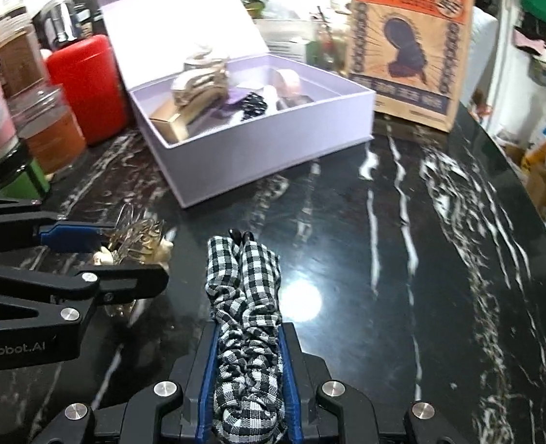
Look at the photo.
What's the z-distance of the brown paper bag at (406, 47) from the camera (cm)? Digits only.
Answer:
29.5
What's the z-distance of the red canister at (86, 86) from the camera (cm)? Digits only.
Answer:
30.8
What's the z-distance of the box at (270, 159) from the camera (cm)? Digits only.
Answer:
26.7
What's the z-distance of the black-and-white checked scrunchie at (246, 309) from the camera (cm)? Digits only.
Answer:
11.4
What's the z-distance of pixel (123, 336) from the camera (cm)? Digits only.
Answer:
16.4
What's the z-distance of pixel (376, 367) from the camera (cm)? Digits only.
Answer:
14.5
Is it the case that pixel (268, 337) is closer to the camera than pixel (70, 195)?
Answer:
Yep
